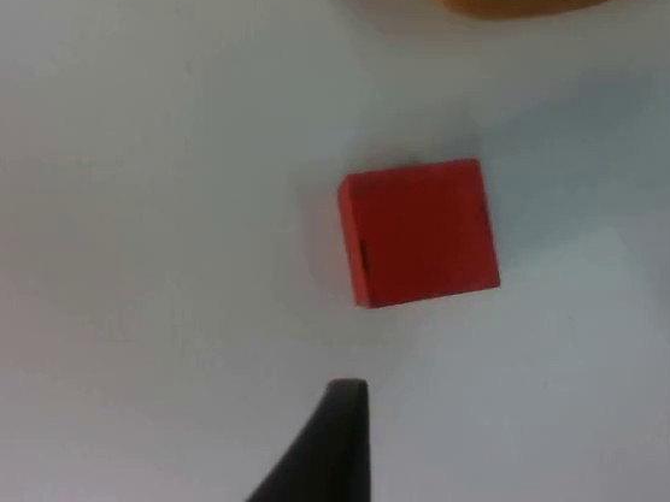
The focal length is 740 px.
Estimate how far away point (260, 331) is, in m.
0.30
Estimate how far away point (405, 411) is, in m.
0.30
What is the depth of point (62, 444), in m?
0.28
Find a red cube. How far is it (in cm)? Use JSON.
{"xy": [416, 222], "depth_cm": 26.0}
